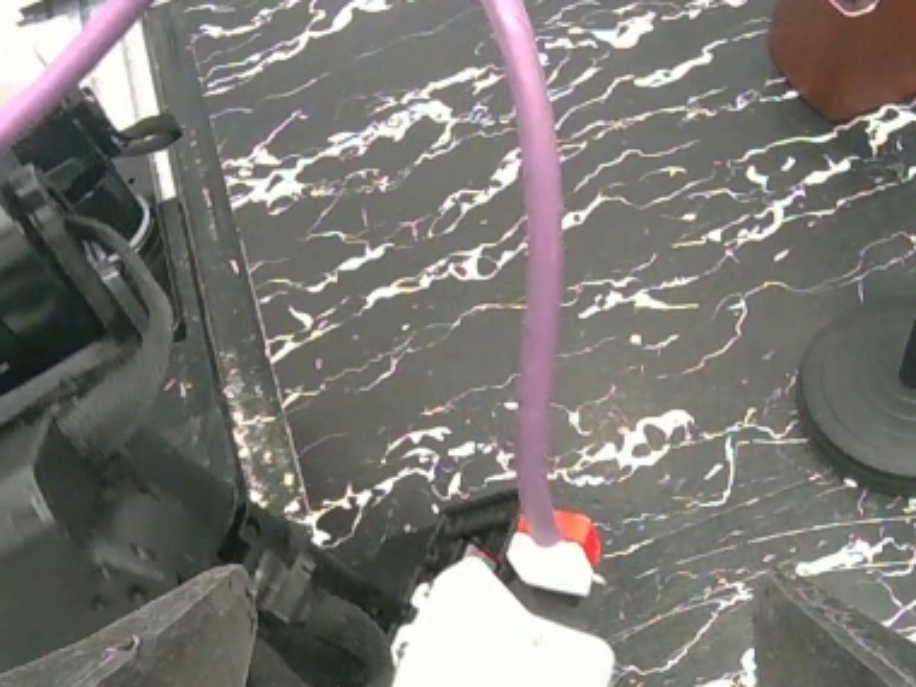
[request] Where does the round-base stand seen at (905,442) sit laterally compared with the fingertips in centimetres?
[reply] Right: 18.6 cm
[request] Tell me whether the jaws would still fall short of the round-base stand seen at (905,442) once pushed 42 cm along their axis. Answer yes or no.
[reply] No
